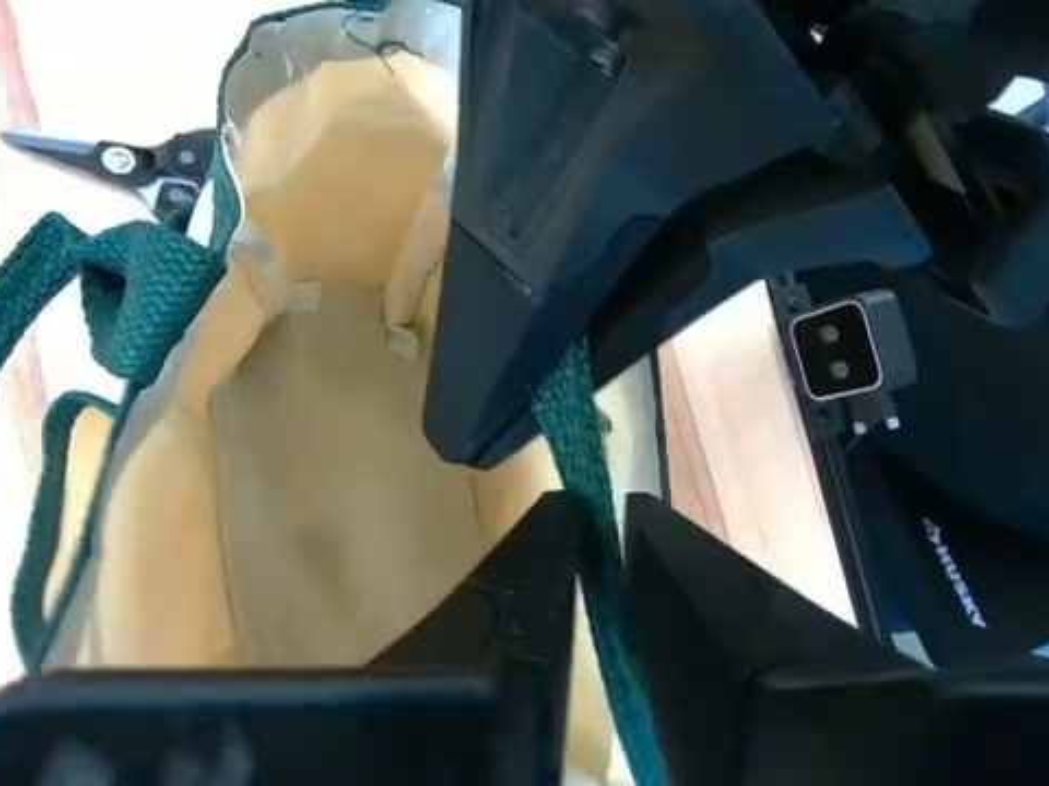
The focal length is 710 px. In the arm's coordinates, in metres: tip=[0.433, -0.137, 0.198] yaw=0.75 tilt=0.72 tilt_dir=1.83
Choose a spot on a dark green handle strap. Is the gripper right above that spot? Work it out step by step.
Dark green handle strap: pixel (578, 426)
Spot straight below the gripper: (385, 568)
Gap right in the picture ~ -0.007 m (measured parallel to the ground, though from here the point appears right of the landing spot)
Gap up in the picture ~ 0.013 m
Picture right, in the arm's axes = (cos(yaw), sin(yaw)) = (cos(0.75), sin(0.75)) = (0.732, 0.682)
Picture up, in the arm's axes = (-sin(yaw), cos(yaw)) = (-0.682, 0.732)
Move = gap right * picture right + gap up * picture up = -0.007 * (0.732, 0.682) + 0.013 * (-0.682, 0.732) = (-0.014, 0.005) m
Target = tip + move = (0.433, -0.137) + (-0.014, 0.005) = (0.419, -0.132) m
Distance to move = sqrt((-0.014)**2 + 0.005**2) = 0.015 m
Lined up (within 0.02 m)? 0.015 < 0.02, so yes
